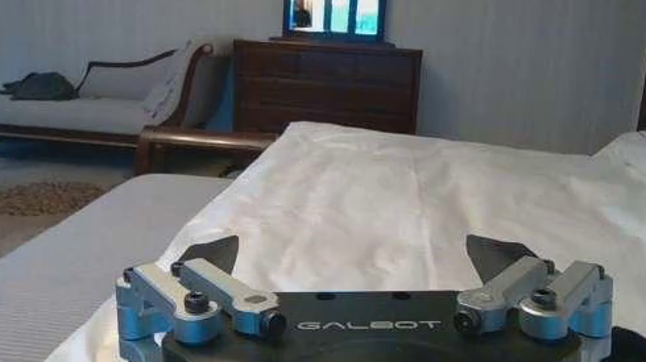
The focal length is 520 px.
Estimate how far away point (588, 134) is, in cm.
352.7
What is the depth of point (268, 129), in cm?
323.3
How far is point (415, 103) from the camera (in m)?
3.126
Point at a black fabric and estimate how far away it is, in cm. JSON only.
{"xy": [40, 87], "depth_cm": 343.0}
